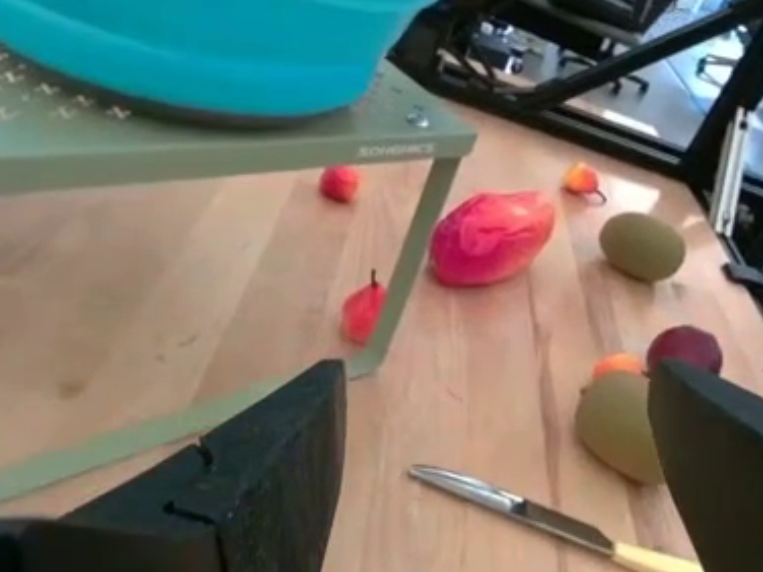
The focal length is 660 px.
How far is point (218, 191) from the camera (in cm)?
45.5
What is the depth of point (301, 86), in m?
0.206
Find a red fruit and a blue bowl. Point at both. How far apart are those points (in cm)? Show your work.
Red fruit: pixel (684, 343), depth ~ 42.7 cm
Blue bowl: pixel (216, 13), depth ~ 17.2 cm
Gap across the image ~ 24.9 cm
Depth gap = 42.7 - 17.2 = 25.5 cm
Total distance = sqrt(gap across the image**2 + depth gap**2) = sqrt(24.9**2 + 25.5**2) = 35.6 cm
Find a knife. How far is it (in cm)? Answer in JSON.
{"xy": [654, 564], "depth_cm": 31.5}
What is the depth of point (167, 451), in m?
0.288
